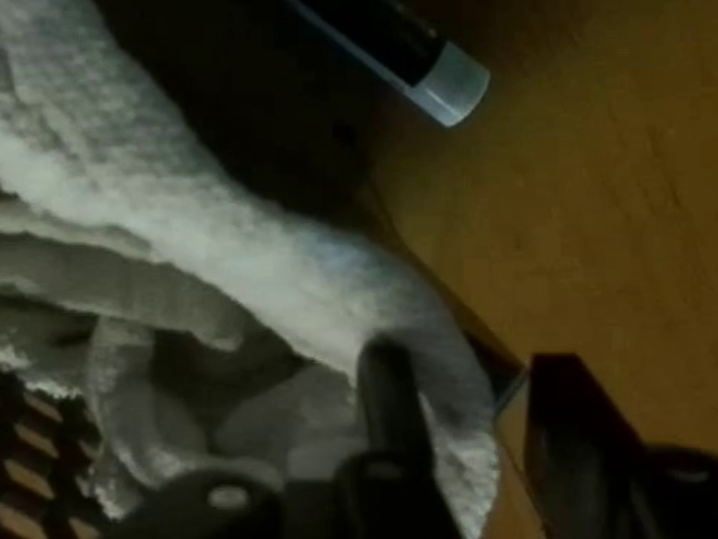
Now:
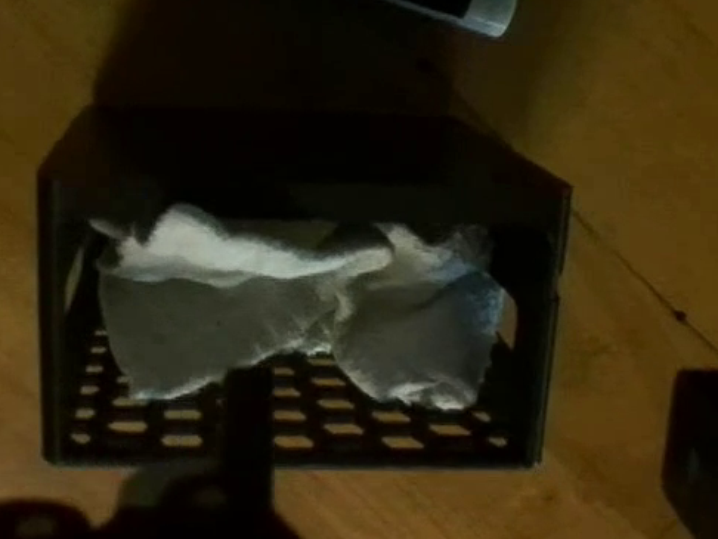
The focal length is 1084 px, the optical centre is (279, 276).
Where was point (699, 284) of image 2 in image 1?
hidden
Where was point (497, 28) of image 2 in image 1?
[451, 115]
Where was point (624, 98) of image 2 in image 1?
[570, 250]
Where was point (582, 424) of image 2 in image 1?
out of view
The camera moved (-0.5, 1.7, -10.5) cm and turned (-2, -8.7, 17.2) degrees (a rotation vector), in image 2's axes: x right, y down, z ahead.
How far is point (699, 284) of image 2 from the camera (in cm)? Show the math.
Match in image 1: hidden, so can't triangulate
Depth ~ 42.9 cm
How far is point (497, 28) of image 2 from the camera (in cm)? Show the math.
Match in image 1: (451, 115)
Lens distortion: small
Without the rotation = (451, 115) rotated by (2, 8.7, -17.2) degrees = (560, 0)
Shift in x = 560 - 497 = 63 px
Pixels from centre = 560 - 279 = 281 px
Depth = (focal length * move right - pixels from centre * move ahead) / shift = (1084 * (-0.5) - 281 * (-10.5)) / 63 = (-542 - (-2950.5)) / 63 = 2408.5 / 63 = 38.2 cm
